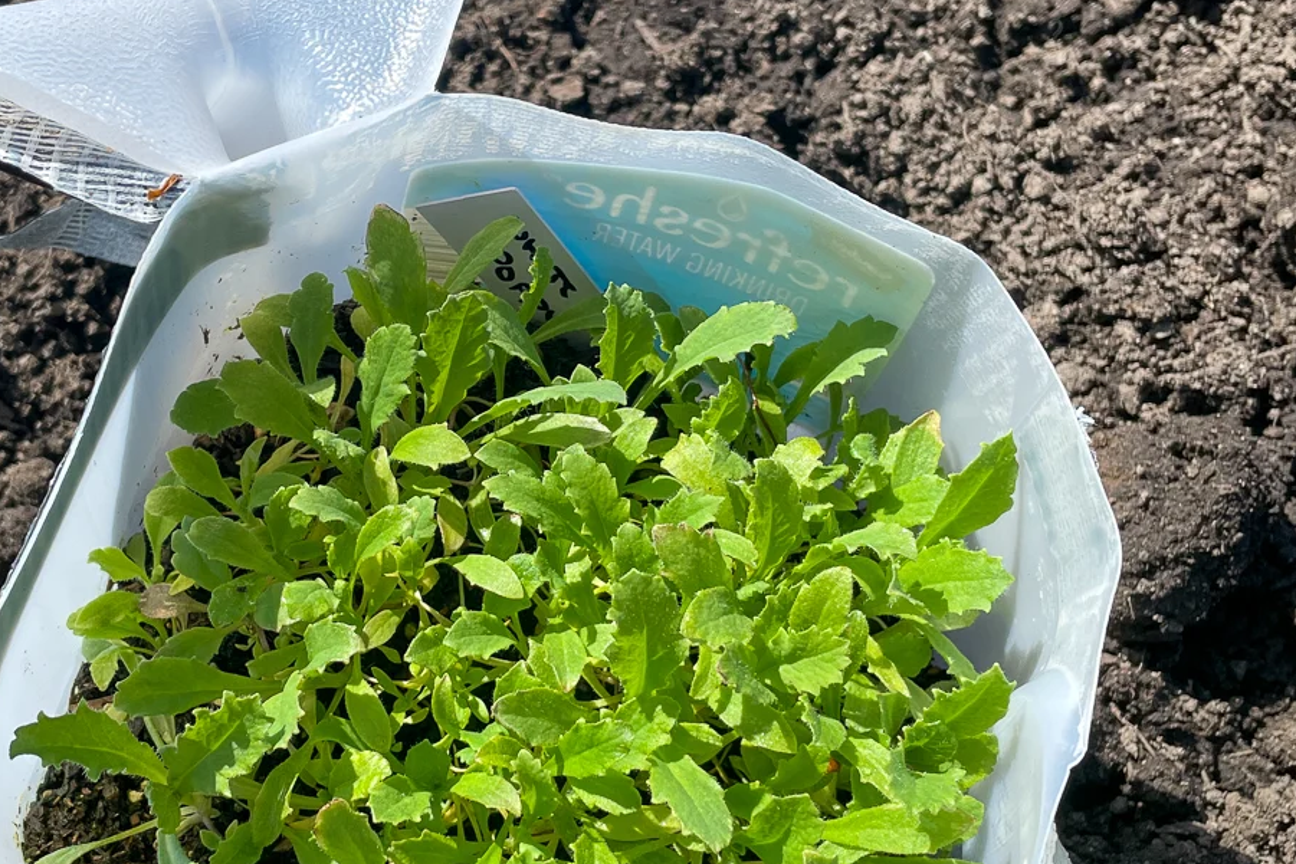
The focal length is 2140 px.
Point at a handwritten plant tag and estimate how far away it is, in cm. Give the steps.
Location: (509, 258)
Opposite edges: (412, 204), (597, 292)
Size in pixels = √((597 - 412)² + (292 - 204)²) = 205 px
Real size ≈ 3.0 cm
Distance from the camera = focal length × real size / size in pixels = 2140 × 3.0 / 205 = 31.3 cm
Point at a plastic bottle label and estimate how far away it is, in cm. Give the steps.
Location: (676, 239)
Opposite edges: (409, 189), (929, 289)
Size in pixels = √((929 - 409)² + (289 - 189)²) = 530 px
Real size ≈ 7.4 cm
Distance from the camera = focal length × real size / size in pixels = 2140 × 7.4 / 530 = 29.9 cm
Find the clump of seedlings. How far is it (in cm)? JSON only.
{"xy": [531, 771], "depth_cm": 27.9}
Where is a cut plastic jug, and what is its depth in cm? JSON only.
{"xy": [712, 262], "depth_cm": 30.5}
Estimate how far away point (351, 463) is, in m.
0.304
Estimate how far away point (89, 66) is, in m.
0.302
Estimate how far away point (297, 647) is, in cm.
29.4
